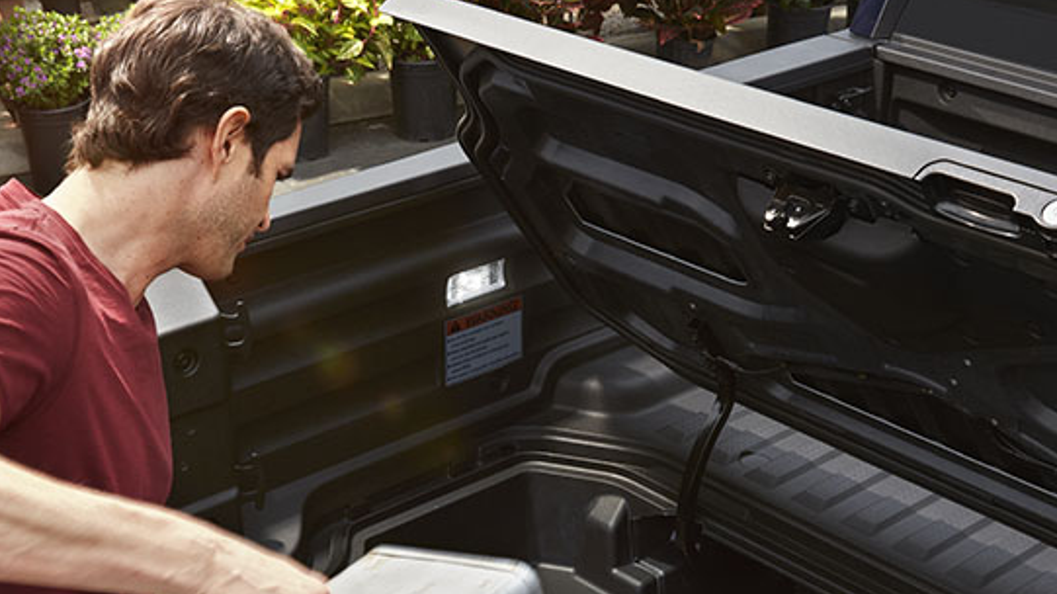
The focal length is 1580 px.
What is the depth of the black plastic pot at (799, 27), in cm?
886.7
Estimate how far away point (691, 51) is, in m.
8.441
